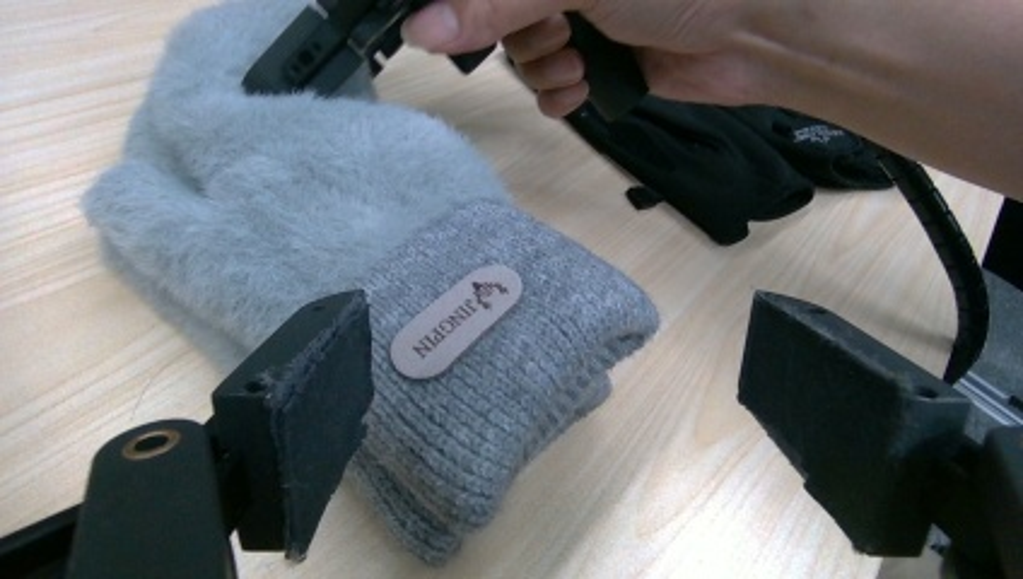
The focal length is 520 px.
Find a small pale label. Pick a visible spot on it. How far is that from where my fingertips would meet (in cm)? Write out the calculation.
Where the fingertips would meet: pixel (559, 319), depth: about 11.2 cm
Small pale label: pixel (442, 331), depth: about 13.4 cm
Forward = object depth - fingertip depth = 13.4 - 11.2 = 2.2 cm
Right of the fingertips: about -2.8 cm
Down from the fingertips: about 0.5 cm
Distance = sqrt(forward^2 + right^2 + down^2) = sqrt(2.2^2 + (-2.8)^2 + 0.5^2) = 3.6 cm
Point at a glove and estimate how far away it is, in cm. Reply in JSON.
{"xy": [276, 201], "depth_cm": 16.0}
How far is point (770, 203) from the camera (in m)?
0.273
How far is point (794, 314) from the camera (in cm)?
8.5
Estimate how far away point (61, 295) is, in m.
0.177
